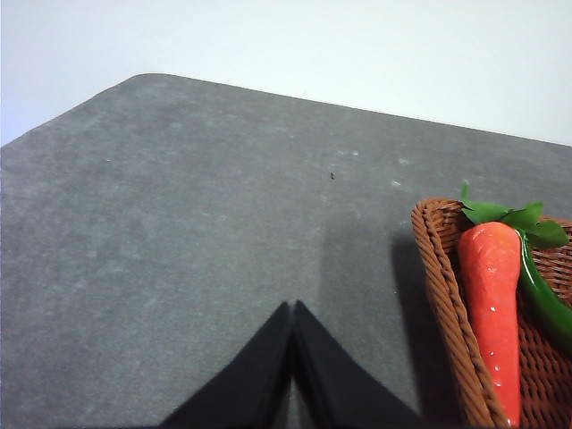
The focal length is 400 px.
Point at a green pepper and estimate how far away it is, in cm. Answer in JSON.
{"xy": [552, 315], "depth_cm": 28.2}
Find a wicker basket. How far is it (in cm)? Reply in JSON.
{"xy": [440, 221], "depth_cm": 31.9}
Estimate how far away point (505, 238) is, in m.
0.29
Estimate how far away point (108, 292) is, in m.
0.28
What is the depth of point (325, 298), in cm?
31.3
